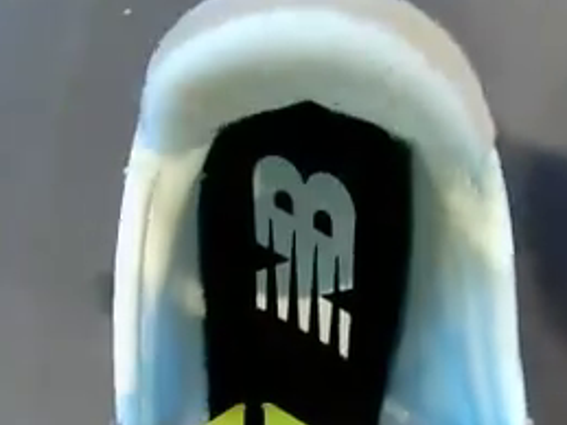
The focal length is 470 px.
Prompt: pixel (522, 158) further than 100 mm from cam
Response: Yes

Prompt: Looking at this photo, what's the depth of the black insole located at (307, 239) in mm? Just the number.
Response: 130

Prompt: What depth would a depth sensor at the camera report for pixel (491, 211) in mm? Just the number.
Response: 80

Prompt: please estimate depth for pixel (482, 312)
Measure in mm. Just the number.
Response: 88

Prompt: Looking at this photo, would you say pixel (397, 323) is nearer to the camera than pixel (95, 139)?
Response: Yes

Prompt: Give the depth of pixel (375, 423) relative to the camera. Measure in mm. Just the number.
Response: 137

Prompt: Distance of pixel (294, 196) from the lens in mm? Just the number.
Response: 128

